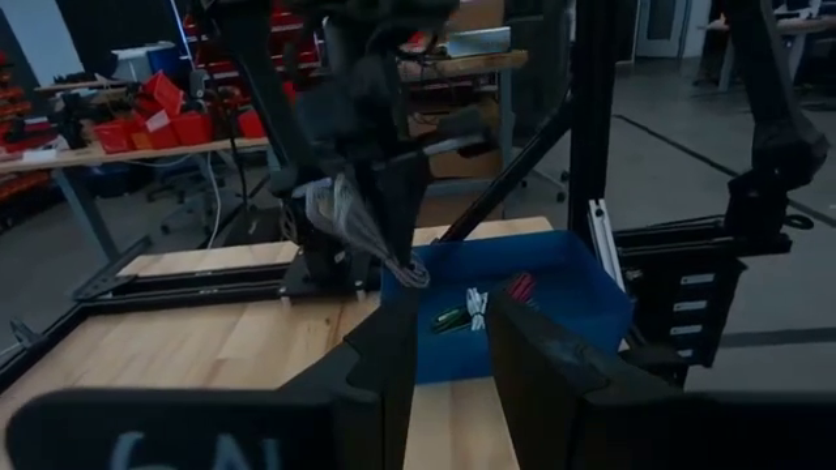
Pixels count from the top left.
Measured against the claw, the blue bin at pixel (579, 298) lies right.
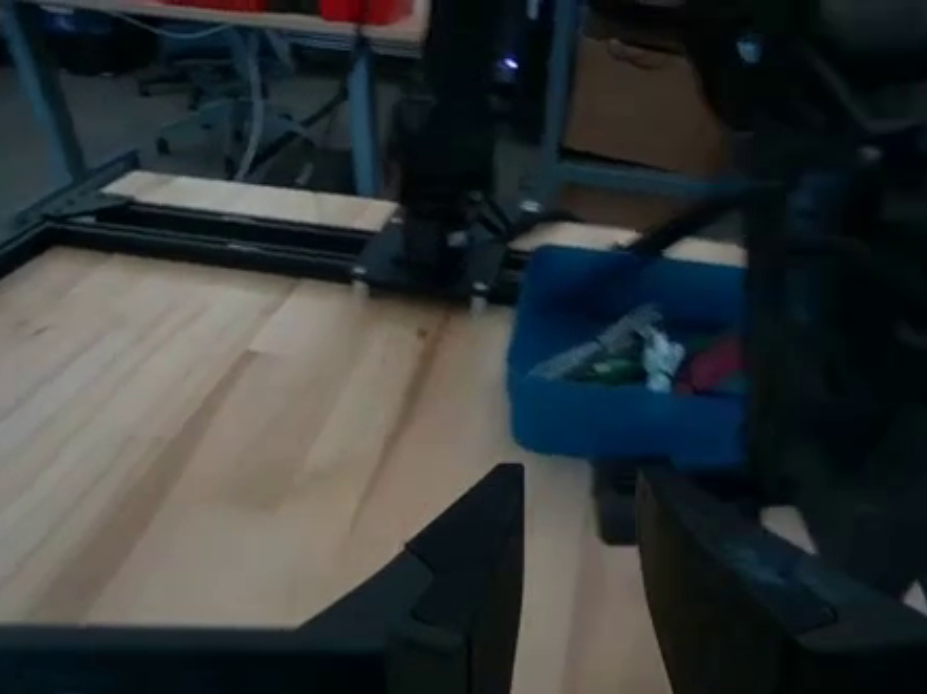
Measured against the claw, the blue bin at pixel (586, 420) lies right.
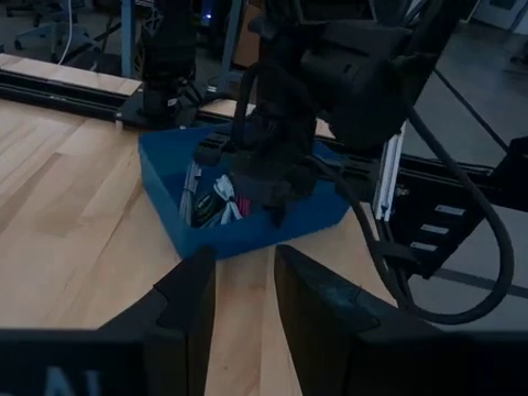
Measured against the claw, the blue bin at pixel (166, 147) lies left.
